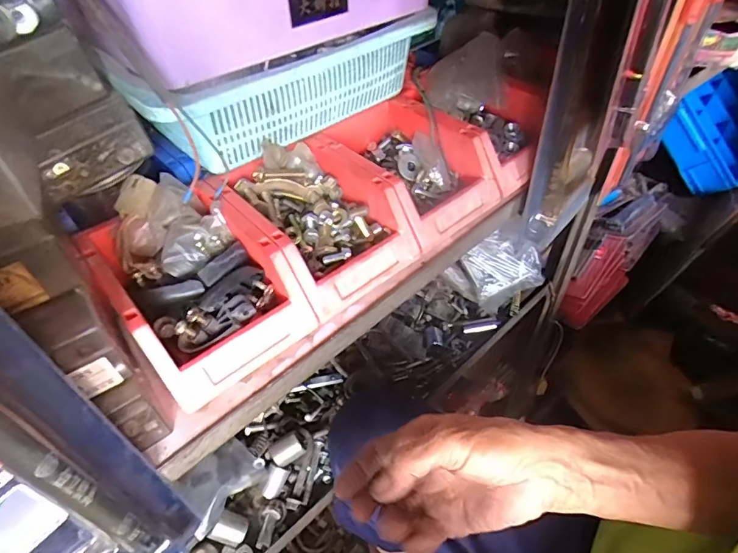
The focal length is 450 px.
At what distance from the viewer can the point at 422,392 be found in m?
0.600

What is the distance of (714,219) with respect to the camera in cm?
102.2

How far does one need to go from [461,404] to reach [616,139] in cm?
58.8

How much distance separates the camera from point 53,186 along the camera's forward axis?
1.109 ft

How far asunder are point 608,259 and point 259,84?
0.761m

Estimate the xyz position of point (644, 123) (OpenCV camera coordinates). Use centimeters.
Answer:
(33.1, -18.3, 53.9)

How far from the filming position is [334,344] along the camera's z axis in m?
0.347

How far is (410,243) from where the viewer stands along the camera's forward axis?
37.1 cm

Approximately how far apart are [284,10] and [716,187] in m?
1.128

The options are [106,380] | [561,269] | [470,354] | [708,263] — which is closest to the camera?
[106,380]

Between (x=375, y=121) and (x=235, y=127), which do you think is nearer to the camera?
(x=235, y=127)

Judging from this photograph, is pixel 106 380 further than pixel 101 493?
Yes

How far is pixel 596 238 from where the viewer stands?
92.0cm

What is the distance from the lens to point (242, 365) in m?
0.302

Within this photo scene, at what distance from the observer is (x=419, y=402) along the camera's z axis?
593 mm

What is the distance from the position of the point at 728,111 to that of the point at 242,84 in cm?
141.3

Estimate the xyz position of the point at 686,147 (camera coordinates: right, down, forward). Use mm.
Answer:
(712, -290, 1007)

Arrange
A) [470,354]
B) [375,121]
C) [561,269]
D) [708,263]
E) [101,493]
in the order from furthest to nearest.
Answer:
[708,263]
[561,269]
[470,354]
[375,121]
[101,493]

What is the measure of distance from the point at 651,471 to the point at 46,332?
382mm

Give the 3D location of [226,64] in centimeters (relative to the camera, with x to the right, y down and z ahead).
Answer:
(-10.1, -15.0, 31.8)

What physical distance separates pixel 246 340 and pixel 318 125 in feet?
0.706

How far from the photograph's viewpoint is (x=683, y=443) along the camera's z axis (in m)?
0.320

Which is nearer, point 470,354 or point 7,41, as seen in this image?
point 7,41
